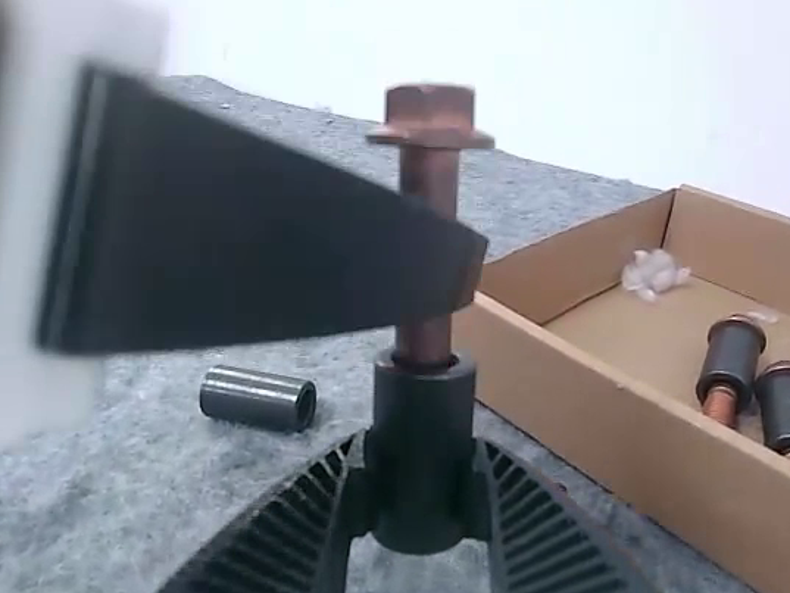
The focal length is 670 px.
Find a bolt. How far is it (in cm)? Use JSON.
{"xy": [428, 115], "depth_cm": 9.5}
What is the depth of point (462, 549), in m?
0.18
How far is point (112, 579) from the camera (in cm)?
16.6
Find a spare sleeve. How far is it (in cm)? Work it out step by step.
Location: (258, 398)
Opposite edges: (200, 390), (314, 410)
Span in pixels = sqrt((314 - 200)^2 + (410 - 390)^2) = 116 px
Physical span ≈ 3.6 cm
Distance from the camera = focal length * physical span / span in pixels = 670 * 3.6 / 116 = 20.8 cm
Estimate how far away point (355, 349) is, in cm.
25.1
